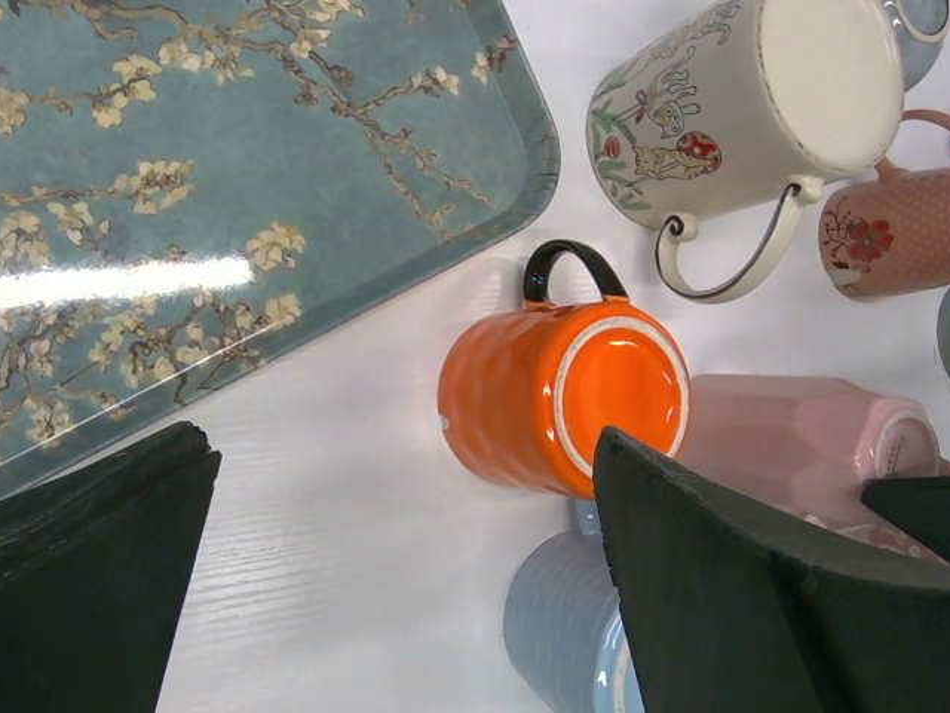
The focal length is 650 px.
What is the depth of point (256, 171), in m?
0.283
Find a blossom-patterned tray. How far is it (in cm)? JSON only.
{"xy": [116, 186], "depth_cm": 26.0}
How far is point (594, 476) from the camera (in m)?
0.146
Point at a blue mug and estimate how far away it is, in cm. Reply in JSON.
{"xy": [561, 612], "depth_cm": 29.0}
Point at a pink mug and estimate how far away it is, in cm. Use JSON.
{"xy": [924, 229], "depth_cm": 38.5}
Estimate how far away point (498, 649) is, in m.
0.330
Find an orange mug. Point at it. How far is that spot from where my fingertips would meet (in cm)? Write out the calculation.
Where the fingertips would meet: pixel (399, 435), depth ~ 14.9 cm
Orange mug: pixel (557, 372), depth ~ 24.9 cm
Forward = object depth - fingertip depth = 24.9 - 14.9 = 10.0 cm
Right of the fingertips ~ 5.8 cm
Down from the fingertips ~ -1.3 cm
Straight-line distance = sqrt(forward**2 + right**2 + down**2) = sqrt(10.0**2 + 5.8**2 + (-1.3)**2) = 11.6 cm
